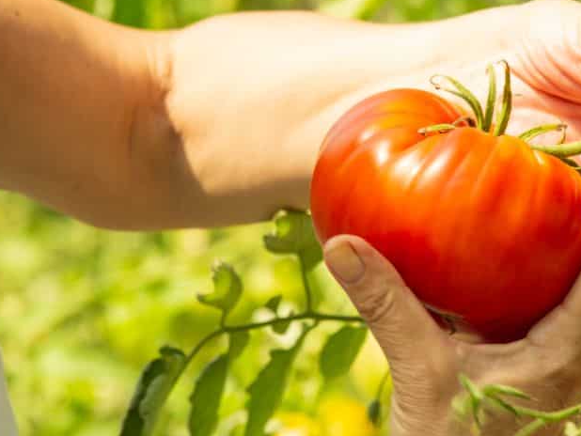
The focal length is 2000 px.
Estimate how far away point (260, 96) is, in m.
1.022
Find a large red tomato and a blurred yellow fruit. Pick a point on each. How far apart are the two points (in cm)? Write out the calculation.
Large red tomato: pixel (455, 211), depth ≈ 76.2 cm
Blurred yellow fruit: pixel (346, 431), depth ≈ 133.9 cm
Offset across the image ≈ 17.5 cm
Depth offset = 133.9 - 76.2 = 57.7 cm
Straight-line distance = √(offset across the image² + depth offset²) = √(17.5² + 57.7²) = 60.3 cm
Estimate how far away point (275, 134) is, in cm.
102.1
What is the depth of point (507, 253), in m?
0.765
